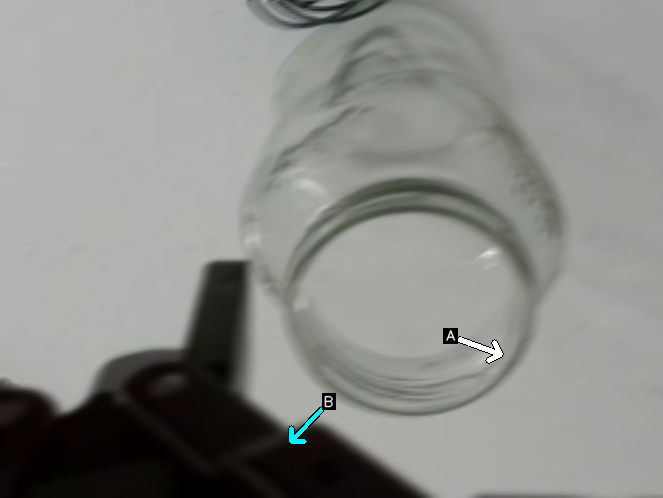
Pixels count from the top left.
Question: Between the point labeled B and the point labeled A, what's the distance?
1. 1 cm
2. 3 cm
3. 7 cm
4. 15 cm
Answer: 4.

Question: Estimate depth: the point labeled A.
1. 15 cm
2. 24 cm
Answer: 2.

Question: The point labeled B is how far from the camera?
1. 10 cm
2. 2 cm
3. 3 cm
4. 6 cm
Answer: 1.

